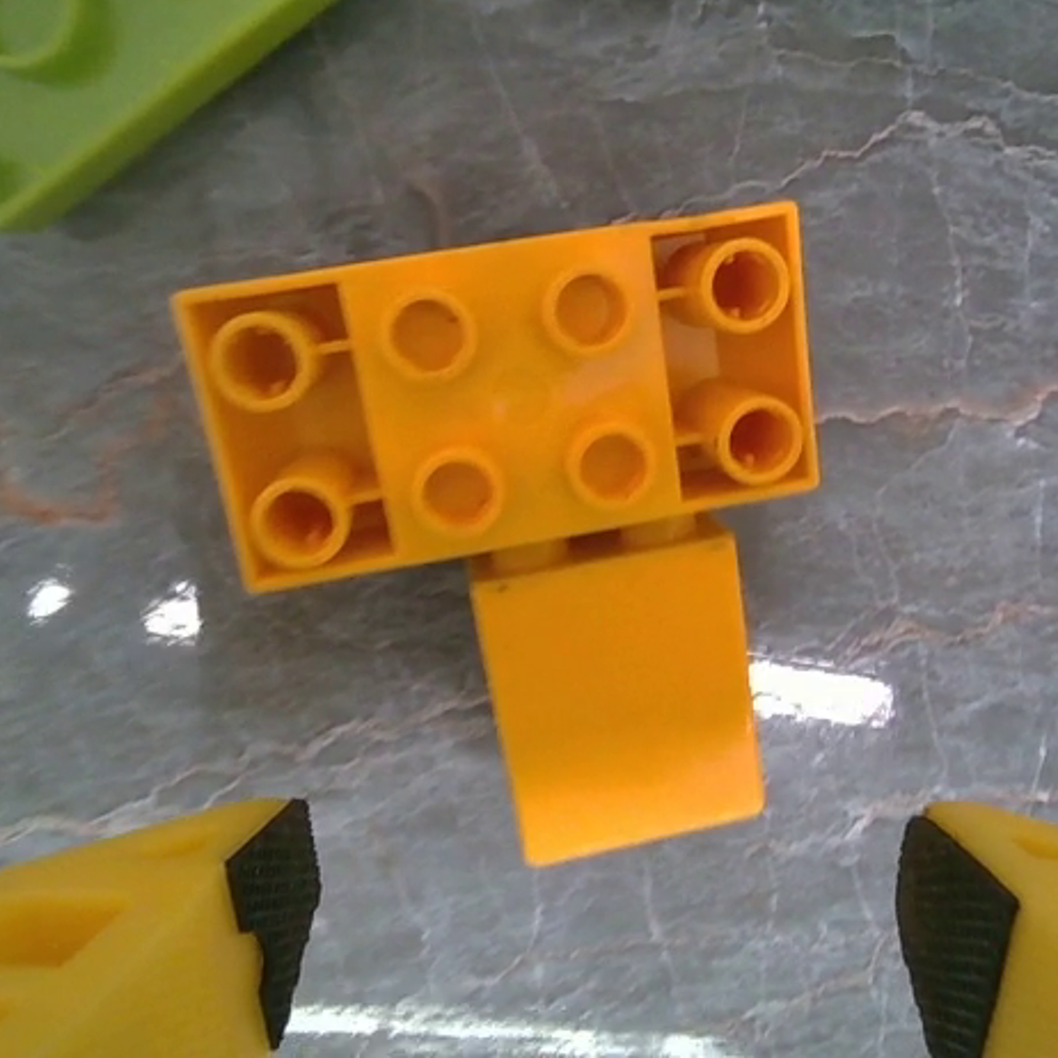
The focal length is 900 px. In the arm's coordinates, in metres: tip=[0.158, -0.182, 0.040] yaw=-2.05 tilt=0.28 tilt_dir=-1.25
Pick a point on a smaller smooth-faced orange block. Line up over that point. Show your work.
Smaller smooth-faced orange block: at (619, 695)
Going straight down, the gripper lands at: (581, 764)
Gap right in the picture ≈ 0.005 m
Gap up in the picture ≈ 0.009 m
Picture right, in the arm's axes = (cos(yaw), sin(yaw)) = (cos(-2.05), sin(-2.05)) = (-0.461, -0.887)
Picture up, in the arm's axes = (-sin(yaw), cos(yaw)) = (0.887, -0.461)
Move = gap right × picture right + gap up × picture up = 0.005 × (-0.461, -0.887) + 0.009 × (0.887, -0.461) = (0.006, -0.009) m
New position = tip + move = (0.158, -0.182) + (0.006, -0.009) = (0.164, -0.191) m
Distance to move = √(0.006² + (-0.009)²) = 0.011 m
Lined up to begin with (within 0.02 m)? 0.011 < 0.02, so yes
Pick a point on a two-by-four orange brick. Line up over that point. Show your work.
Two-by-four orange brick: at (498, 395)
Going straight down, the gripper lands at: (581, 764)
Gap right in the picture ≈ -0.008 m
Gap up in the picture ≈ 0.045 m
Picture right, in the arm's axes = (cos(yaw), sin(yaw)) = (cos(-2.05), sin(-2.05)) = (-0.461, -0.887)
Picture up, in the arm's axes = (-sin(yaw), cos(yaw)) = (0.887, -0.461)
Move = gap right × picture right + gap up × picture up = -0.008 × (-0.461, -0.887) + 0.045 × (0.887, -0.461) = (0.044, -0.014) m
New position = tip + move = (0.158, -0.182) + (0.044, -0.014) = (0.202, -0.196) m
Distance to move = √(0.044² + (-0.014)²) = 0.046 m
Lined up to begin with (within 0.02 m)? 0.046 ≥ 0.02, so no
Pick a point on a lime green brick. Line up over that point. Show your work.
Lime green brick: at (81, 51)
Going straight down, the gripper lands at: (581, 764)
Gap right in the picture ≈ -0.046 m
Gap up in the picture ≈ 0.080 m
Picture right, in the arm's axes = (cos(yaw), sin(yaw)) = (cos(-2.05), sin(-2.05)) = (-0.461, -0.887)
Picture up, in the arm's axes = (-sin(yaw), cos(yaw)) = (0.887, -0.461)
Move = gap right × picture right + gap up × picture up = -0.046 × (-0.461, -0.887) + 0.080 × (0.887, -0.461) = (0.092, 0.004) m
New position = tip + move = (0.158, -0.182) + (0.092, 0.004) = (0.250, -0.178) m
Distance to move = √(0.092² + 0.004²) = 0.092 m
Lined up to begin with (within 0.02 m)? 0.092 ≥ 0.02, so no
